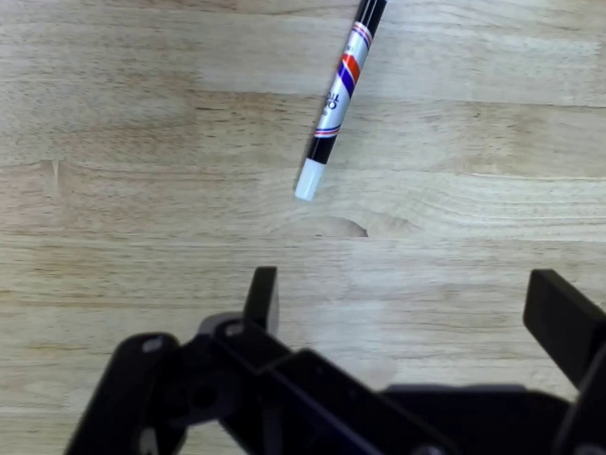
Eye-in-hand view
Along the camera's viewing axis, the surface at (338, 110) is 31.4 cm out.
The surface at (370, 183) lies at roughly 34.1 cm from the camera.
The surface at (501, 265) sits 35.9 cm from the camera.
In camera coordinates, the surface at (249, 370) has a depth of 10.0 cm.
The Euclidean distance from the surface at (370, 183) to the surface at (350, 365) measures 14.8 cm.
From the lens, the surface at (350, 365) is about 37.4 cm away.
From the lens, the surface at (493, 270) is about 35.9 cm away.
The surface at (349, 291) lies at roughly 35.9 cm from the camera.
